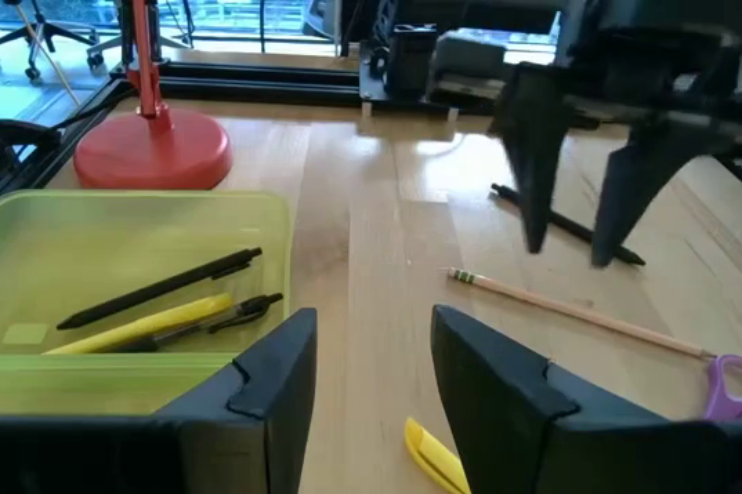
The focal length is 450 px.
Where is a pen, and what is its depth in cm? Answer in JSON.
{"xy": [232, 262], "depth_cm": 34.2}
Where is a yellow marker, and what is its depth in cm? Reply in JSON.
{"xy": [189, 312], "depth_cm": 29.6}
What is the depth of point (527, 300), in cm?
34.1
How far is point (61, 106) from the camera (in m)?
2.395
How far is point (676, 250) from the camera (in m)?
0.393
